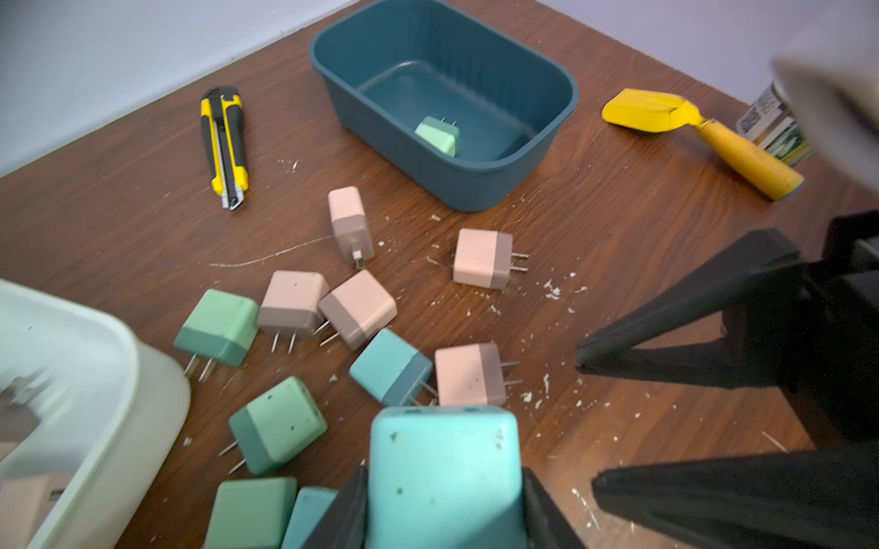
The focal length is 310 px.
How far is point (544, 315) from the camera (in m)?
0.260
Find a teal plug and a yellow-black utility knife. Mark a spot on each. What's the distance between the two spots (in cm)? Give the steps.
Teal plug: at (279, 424), depth ≈ 19.6 cm
Yellow-black utility knife: at (221, 101), depth ≈ 33.2 cm
Difference across the image ≈ 30.5 cm
Depth difference = 33.2 - 19.6 = 13.6 cm
Distance = sqrt(difference across the image^2 + depth difference^2) = sqrt(30.5^2 + 13.6^2) = 33.4 cm
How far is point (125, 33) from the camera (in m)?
0.337
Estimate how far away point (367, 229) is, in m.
0.246
